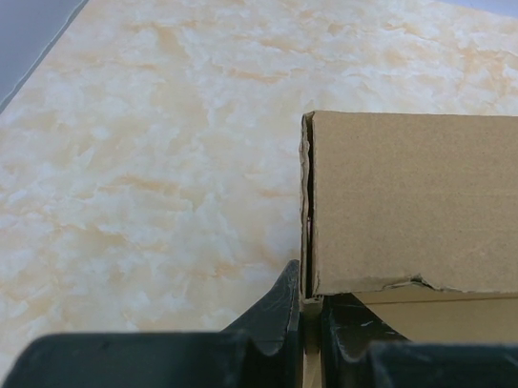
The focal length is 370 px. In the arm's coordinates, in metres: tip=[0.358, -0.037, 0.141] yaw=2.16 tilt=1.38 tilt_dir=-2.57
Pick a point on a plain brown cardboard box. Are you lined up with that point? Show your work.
Plain brown cardboard box: pixel (488, 207)
Where the gripper would land if it went straight down: (312, 269)
Offset right in the picture ≈ 0.039 m
Offset up in the picture ≈ -0.006 m, ignoring height (the point only appears above the landing spot because of the viewpoint)
Picture right, in the arm's axes = (cos(yaw), sin(yaw)) = (cos(2.16), sin(2.16)) = (-0.556, 0.831)
Picture up, in the arm's axes = (-sin(yaw), cos(yaw)) = (-0.831, -0.556)
Move = offset right × picture right + offset up × picture up = 0.039 × (-0.556, 0.831) + (-0.006) × (-0.831, -0.556) = (-0.017, 0.036) m
New position = tip + move = (0.358, -0.037) + (-0.017, 0.036) = (0.341, -0.001) m
Distance to move = √((-0.017)² + 0.036²) = 0.040 m
Lined up (within 0.02 m)? 0.040 ≥ 0.02, so no
